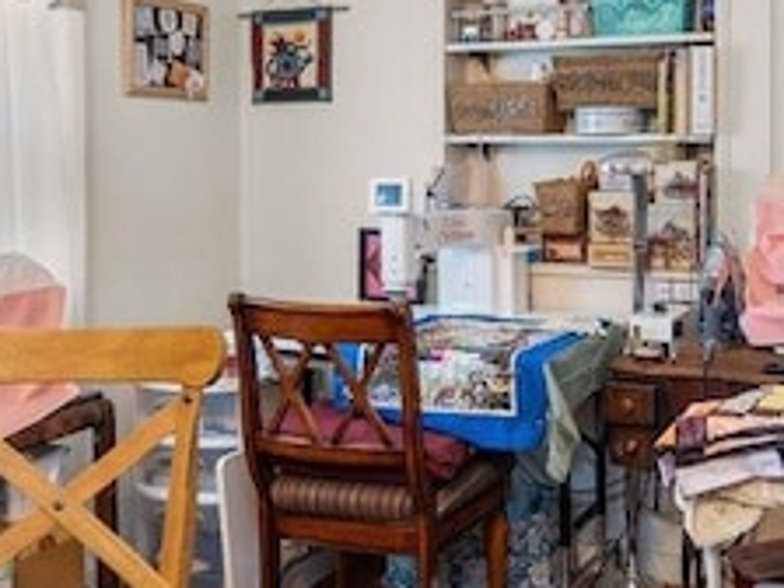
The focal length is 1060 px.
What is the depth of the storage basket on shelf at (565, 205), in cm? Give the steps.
Edge pixels: (582, 163), (581, 238)
Real size ≈ 23.2 cm
Size in the image = sqrt((582 - 581)^2 + (238 - 163)^2) = 75 px
Distance from the camera = focal length * real size / size in the image = 1060 * 23.2 / 75 = 327.9 cm
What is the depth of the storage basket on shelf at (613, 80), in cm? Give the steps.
Edge pixels: (549, 80), (661, 80)
Real size ≈ 34.3 cm
Size in the image = 661 - 549 = 112 px
Distance from the camera = focal length * real size / size in the image = 1060 * 34.3 / 112 = 324.6 cm
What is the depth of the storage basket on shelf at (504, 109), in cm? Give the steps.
Edge pixels: (445, 105), (557, 105)
Real size ≈ 34.9 cm
Size in the image = 557 - 445 = 112 px
Distance from the camera = focal length * real size / size in the image = 1060 * 34.9 / 112 = 330.3 cm
